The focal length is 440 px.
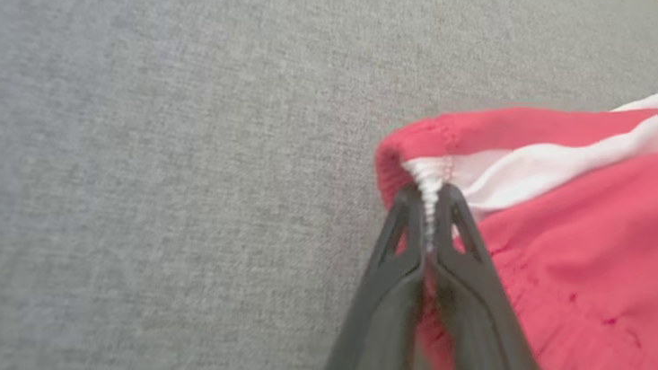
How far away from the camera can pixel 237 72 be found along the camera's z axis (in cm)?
14.5

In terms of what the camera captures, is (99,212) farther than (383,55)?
No

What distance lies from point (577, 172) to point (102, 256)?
131 mm

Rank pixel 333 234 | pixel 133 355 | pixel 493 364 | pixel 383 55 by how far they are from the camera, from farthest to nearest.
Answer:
pixel 383 55, pixel 333 234, pixel 133 355, pixel 493 364

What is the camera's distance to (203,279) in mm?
117

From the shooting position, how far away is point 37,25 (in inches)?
5.37

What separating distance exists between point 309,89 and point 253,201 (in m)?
0.04

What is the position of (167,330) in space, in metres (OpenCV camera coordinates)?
(-0.036, 0.033, 0.111)

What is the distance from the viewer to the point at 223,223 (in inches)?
4.89

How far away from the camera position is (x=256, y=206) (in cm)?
12.8

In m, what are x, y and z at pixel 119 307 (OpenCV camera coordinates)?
(-0.046, 0.027, 0.111)

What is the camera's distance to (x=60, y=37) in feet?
0.45

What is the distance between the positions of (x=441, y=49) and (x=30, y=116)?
0.14 m

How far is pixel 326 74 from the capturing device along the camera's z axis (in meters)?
0.15

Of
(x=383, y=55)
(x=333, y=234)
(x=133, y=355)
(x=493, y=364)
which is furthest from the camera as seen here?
(x=383, y=55)

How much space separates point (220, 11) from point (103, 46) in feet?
0.12

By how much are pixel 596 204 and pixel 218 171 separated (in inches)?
4.40

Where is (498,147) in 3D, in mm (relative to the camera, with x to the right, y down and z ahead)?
(49, -11, 121)

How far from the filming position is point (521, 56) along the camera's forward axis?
0.625 ft

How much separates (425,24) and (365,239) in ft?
0.34

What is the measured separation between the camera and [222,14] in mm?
155

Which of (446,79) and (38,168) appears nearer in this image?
(38,168)

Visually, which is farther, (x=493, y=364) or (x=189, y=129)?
(x=189, y=129)
